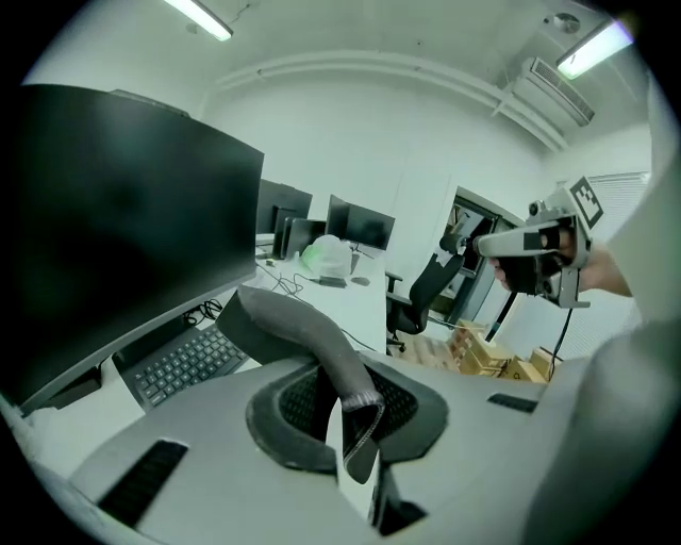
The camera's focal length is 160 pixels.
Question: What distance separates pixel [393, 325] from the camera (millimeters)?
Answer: 1097 mm

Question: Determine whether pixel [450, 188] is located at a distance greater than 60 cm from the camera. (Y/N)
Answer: Y

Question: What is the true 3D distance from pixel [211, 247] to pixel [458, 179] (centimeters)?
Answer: 216 cm

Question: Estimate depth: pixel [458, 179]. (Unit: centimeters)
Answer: 141 cm

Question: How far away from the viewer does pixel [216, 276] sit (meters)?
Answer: 0.28 m

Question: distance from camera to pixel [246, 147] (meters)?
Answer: 0.25 m

